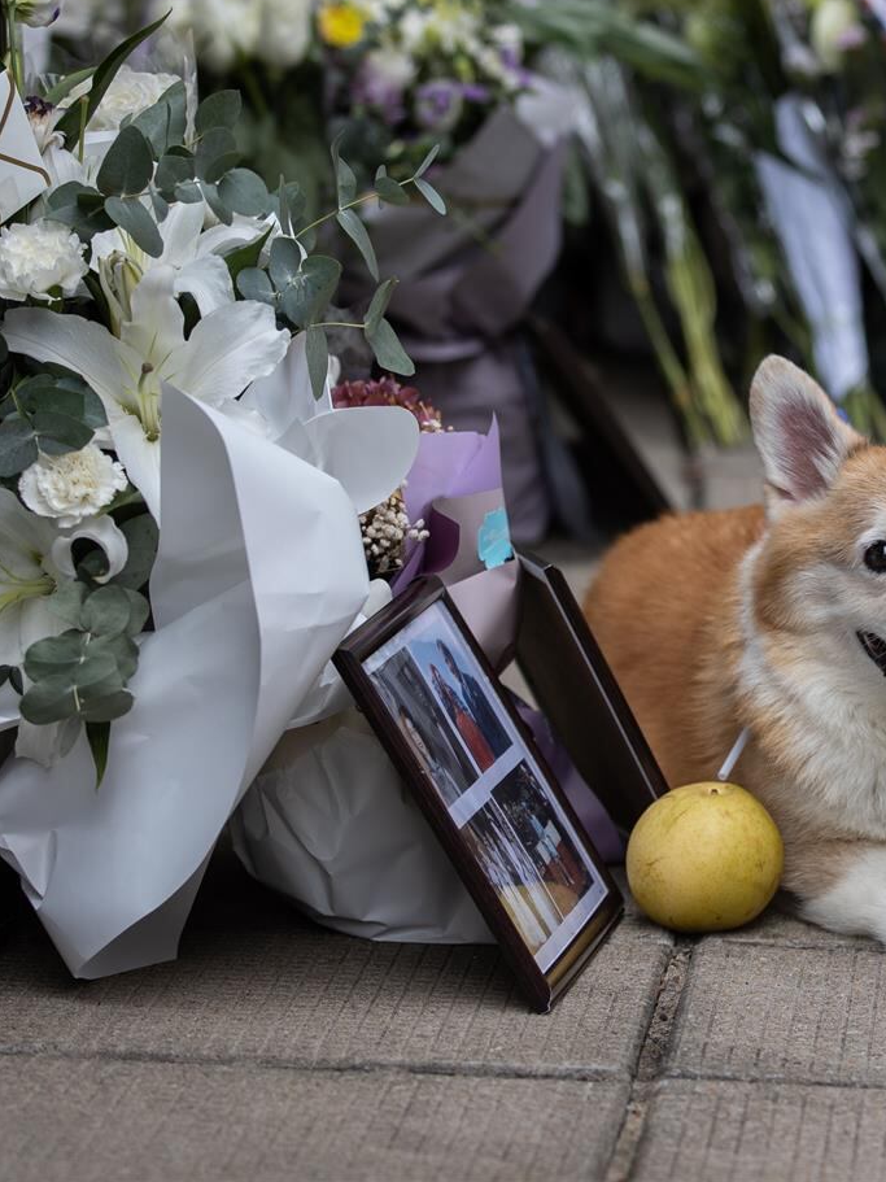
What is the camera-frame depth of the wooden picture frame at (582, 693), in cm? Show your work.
Opposite edges: (519, 558), (645, 811)
Physical span parallel to the image plane ≈ 37.6 cm
Span in pixels = √((645 − 519)² + (811 − 558)²) = 283 px
Focal length ≈ 2120 px
Depth = focal length × physical span / span in pixels = 2120 × 37.6 / 283 = 281.7 cm
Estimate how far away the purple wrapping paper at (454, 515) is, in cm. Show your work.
Opposite edges: (453, 429), (453, 583)
Physical span parallel to the image plane ≈ 20.2 cm
Span in pixels = 583 − 429 = 154 px
Depth = focal length × physical span / span in pixels = 2120 × 20.2 / 154 = 278.1 cm
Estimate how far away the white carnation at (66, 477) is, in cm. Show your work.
Opposite edges: (27, 507), (96, 441)
Physical span parallel to the image plane ≈ 10.9 cm
Span in pixels = √((96 − 27)² + (507 − 441)²) = 95 px
Depth = focal length × physical span / span in pixels = 2120 × 10.9 / 95 = 243.2 cm
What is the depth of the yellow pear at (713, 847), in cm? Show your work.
Opposite edges: (626, 856), (783, 856)
Physical span parallel to the image plane ≈ 19.6 cm
Span in pixels = 783 − 626 = 157 px
Depth = focal length × physical span / span in pixels = 2120 × 19.6 / 157 = 264.7 cm
